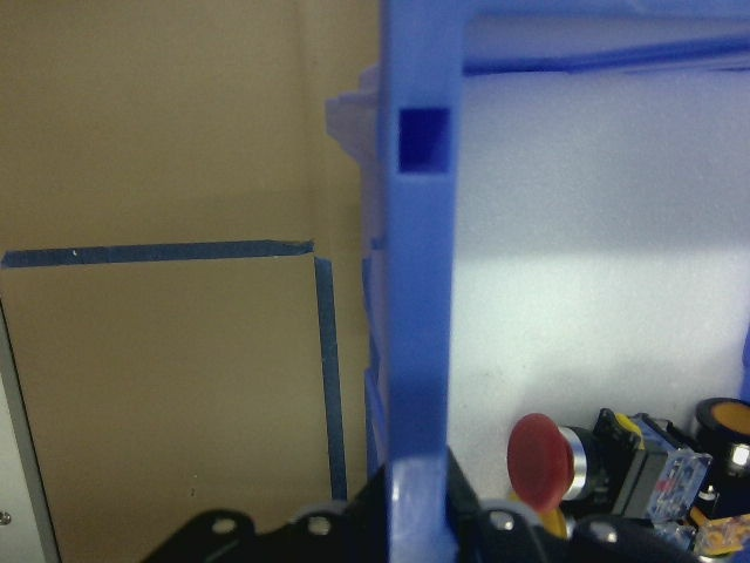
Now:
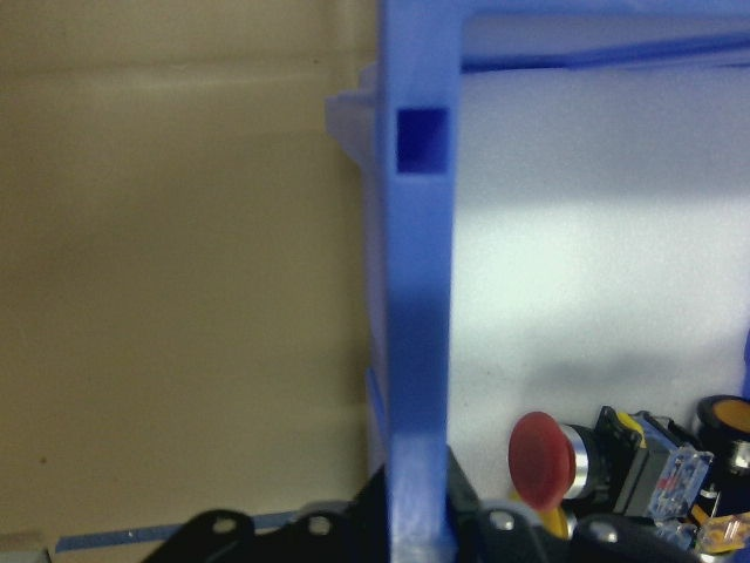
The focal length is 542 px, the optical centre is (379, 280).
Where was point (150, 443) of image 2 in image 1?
[95, 150]
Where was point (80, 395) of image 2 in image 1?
[28, 89]
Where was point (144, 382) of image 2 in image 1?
[91, 80]
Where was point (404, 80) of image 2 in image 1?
moved
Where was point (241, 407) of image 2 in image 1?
[185, 116]
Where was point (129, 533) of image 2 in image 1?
[72, 252]
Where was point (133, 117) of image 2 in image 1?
out of view
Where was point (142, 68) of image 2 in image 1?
out of view
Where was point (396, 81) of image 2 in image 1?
moved
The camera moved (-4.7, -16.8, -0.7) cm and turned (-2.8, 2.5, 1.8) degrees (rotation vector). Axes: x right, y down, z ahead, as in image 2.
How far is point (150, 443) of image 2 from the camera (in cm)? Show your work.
In image 1: (95, 150)
Lens distortion: small
Without the rotation = (95, 150) rotated by (2.8, -2.5, -1.8) degrees = (56, 128)
Disparity in y = 128 - 443 = -315 px
Pixels from centre = 128 - 280 = -152 px
Depth = (focal length * move down - pixels from centre * move ahead) / disparity = (542 * (-16.8) - (-152) * (-0.7)) / (-315) = (-9105.6 - 106.4) / (-315) = -9212 / (-315) = 29.2 cm
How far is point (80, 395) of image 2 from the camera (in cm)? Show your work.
In image 1: (28, 89)
Lens distortion: small
Without the rotation = (28, 89) rotated by (2.8, -2.5, -1.8) degrees = (-20, 64)
Disparity in y = 64 - 395 = -331 px
Pixels from centre = 64 - 280 = -216 px
Depth = (focal length * move down - pixels from centre * move ahead) / disparity = (542 * (-16.8) - (-216) * (-0.7)) / (-331) = (-9105.6 - 151.2) / (-331) = -9256.8 / (-331) = 28.0 cm
